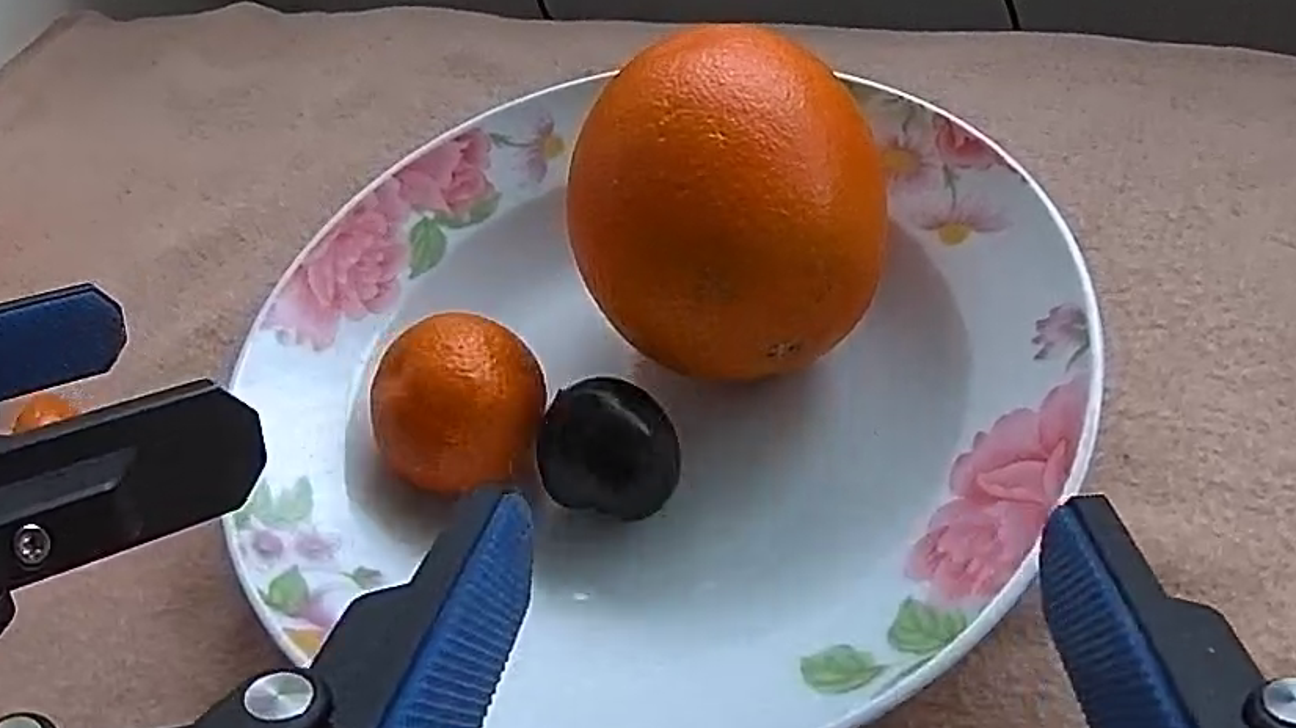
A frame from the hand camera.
Of the two objects, the big orange at x=724, y=207 and the dark cherry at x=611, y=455, the one with the shorter real length is the dark cherry.
With respect to the flowered plate at x=846, y=532, the dark cherry is positioned to the left in the frame.
The flowered plate at x=846, y=532 reaches the big orange at x=724, y=207 after moving, by the camera's directions, 2.2 centimeters left, 5.9 centimeters up and 0.1 centimeters back.
